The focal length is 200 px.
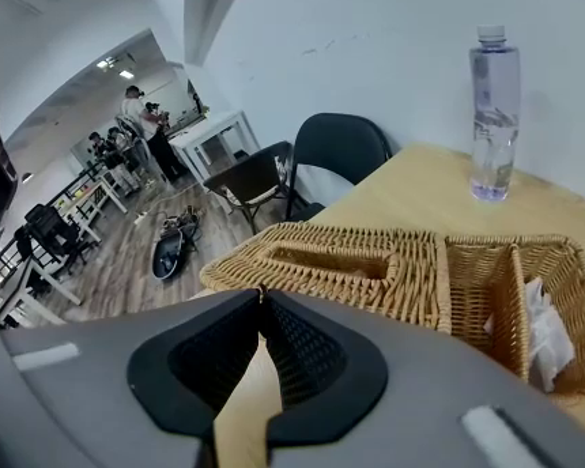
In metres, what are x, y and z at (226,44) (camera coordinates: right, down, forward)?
(-0.371, -1.110, 0.845)

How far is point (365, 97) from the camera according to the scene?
0.434 metres

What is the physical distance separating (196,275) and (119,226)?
2324 mm

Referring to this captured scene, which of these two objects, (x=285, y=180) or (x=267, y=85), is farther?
(x=285, y=180)

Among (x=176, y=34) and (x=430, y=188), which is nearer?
(x=430, y=188)

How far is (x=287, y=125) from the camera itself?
0.931 m

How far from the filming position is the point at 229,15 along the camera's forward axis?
0.597 meters

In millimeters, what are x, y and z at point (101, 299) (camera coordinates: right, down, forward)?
(-1806, 744, 1516)

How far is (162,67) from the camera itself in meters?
3.475

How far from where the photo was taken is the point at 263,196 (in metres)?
1.104

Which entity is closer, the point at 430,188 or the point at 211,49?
the point at 430,188

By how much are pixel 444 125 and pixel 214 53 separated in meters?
1.687

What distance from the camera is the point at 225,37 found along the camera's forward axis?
2.601ft

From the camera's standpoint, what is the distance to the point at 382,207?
32.7cm

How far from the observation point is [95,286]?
1685 mm

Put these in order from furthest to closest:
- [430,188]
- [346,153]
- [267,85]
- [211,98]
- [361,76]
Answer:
[211,98] → [267,85] → [346,153] → [361,76] → [430,188]

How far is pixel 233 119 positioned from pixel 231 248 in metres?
1.030

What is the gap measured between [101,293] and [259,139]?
2.200 metres

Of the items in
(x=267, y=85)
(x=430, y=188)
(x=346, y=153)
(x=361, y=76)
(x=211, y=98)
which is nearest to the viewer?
(x=430, y=188)

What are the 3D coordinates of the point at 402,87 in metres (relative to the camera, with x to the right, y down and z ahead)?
(0.239, -0.289, 0.335)

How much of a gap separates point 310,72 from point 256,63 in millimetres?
436

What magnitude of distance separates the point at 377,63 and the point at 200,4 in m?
1.091

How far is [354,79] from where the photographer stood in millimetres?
417
